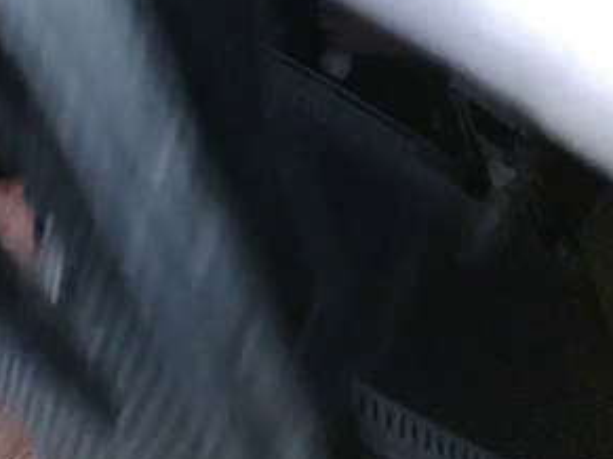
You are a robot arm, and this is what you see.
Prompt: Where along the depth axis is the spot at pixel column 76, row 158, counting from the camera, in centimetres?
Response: 6.0 centimetres

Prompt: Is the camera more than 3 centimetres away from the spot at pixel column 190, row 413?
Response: Yes

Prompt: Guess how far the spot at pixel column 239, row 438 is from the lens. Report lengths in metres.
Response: 0.063 metres

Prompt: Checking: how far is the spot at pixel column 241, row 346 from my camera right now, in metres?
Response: 0.063 metres

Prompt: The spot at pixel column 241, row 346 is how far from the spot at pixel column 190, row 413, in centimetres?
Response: 0.8 centimetres

